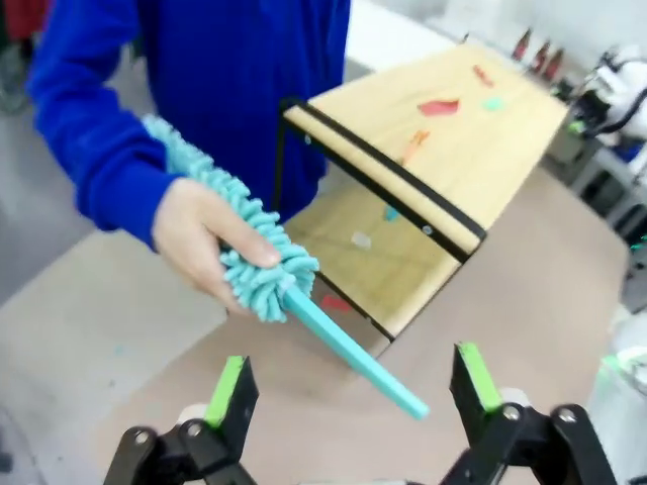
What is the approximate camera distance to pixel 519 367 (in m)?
0.575

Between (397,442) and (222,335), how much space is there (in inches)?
12.10

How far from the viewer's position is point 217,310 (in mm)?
1483

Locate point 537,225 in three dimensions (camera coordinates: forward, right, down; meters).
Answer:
(0.781, 0.504, -0.055)

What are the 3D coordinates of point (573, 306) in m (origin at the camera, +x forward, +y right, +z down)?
(0.667, 0.537, 0.126)

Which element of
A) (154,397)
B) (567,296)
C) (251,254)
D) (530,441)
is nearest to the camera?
(530,441)

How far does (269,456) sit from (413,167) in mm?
413

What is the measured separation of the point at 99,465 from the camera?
38.6cm

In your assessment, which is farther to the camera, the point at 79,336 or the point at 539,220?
the point at 79,336

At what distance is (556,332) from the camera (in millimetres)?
625

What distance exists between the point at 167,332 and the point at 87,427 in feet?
1.782

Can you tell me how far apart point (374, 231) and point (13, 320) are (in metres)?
1.776

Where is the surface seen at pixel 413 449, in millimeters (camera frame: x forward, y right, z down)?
(479, 129, 297)

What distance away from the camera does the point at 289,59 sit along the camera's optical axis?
0.486 meters

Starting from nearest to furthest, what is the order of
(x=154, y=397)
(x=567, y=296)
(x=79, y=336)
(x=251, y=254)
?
1. (x=251, y=254)
2. (x=154, y=397)
3. (x=567, y=296)
4. (x=79, y=336)

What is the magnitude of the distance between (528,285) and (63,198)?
84.37 inches

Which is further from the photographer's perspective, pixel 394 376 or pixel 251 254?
pixel 394 376

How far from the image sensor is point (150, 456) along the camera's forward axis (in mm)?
89

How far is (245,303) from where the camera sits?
260mm

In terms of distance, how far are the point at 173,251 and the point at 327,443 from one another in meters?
0.363

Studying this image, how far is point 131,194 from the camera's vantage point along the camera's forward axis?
26.5 centimetres

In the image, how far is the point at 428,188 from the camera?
0.876ft
